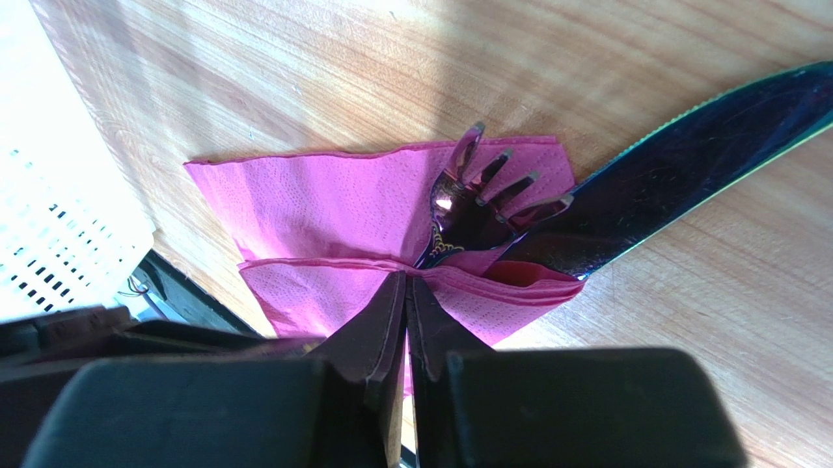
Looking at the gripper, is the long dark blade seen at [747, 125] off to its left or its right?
right

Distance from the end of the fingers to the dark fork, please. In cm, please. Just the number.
3.9

